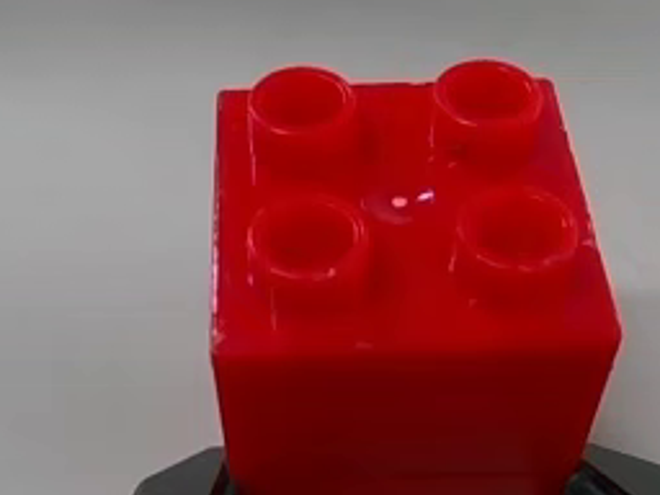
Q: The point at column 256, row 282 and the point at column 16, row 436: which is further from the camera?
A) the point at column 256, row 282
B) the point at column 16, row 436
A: B) the point at column 16, row 436
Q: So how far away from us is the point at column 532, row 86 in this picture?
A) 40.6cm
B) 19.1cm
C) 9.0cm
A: C) 9.0cm
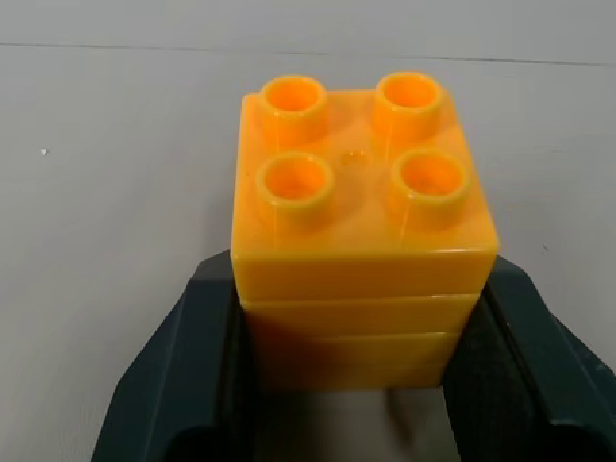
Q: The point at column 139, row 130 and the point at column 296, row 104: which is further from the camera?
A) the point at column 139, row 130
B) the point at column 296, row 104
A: A) the point at column 139, row 130
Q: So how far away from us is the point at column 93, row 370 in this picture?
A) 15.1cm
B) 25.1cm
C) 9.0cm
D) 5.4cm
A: C) 9.0cm
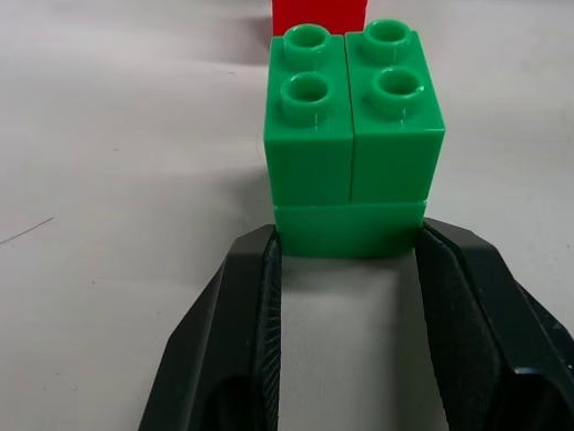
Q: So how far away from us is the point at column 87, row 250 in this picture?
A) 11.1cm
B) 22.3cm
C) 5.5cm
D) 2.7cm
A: A) 11.1cm
